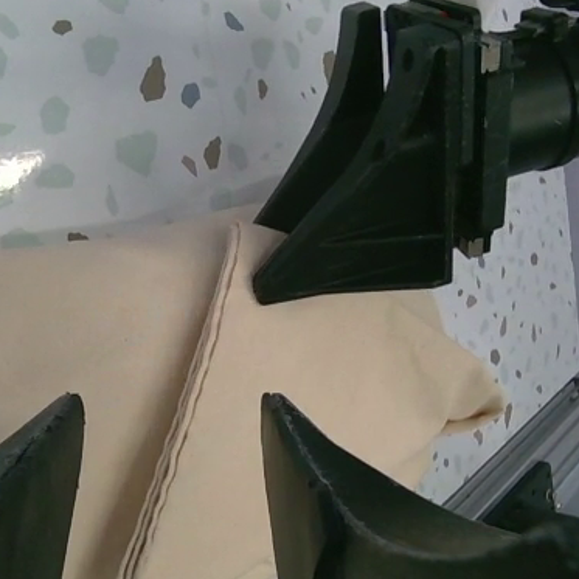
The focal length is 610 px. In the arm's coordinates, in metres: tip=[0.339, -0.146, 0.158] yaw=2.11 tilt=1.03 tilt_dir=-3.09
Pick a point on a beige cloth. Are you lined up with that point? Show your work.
Beige cloth: pixel (146, 323)
Spot straight below the gripper: (15, 370)
Offset right in the image ≈ 0.053 m
Offset up in the image ≈ 0.017 m
Image right, in the arm's axes = (cos(yaw), sin(yaw)) = (cos(2.11), sin(2.11)) = (-0.513, 0.858)
Image up, in the arm's axes = (-sin(yaw), cos(yaw)) = (-0.858, -0.513)
Move = offset right · image right + offset up · image up = 0.053 · (-0.513, 0.858) + 0.017 · (-0.858, -0.513) = (-0.042, 0.037) m
Target = tip + move = (0.339, -0.146) + (-0.042, 0.037) = (0.297, -0.109) m
Distance to move = √((-0.042)² + 0.037²) = 0.056 m
Lined up (within 0.02 m)? 0.056 ≥ 0.02, so no
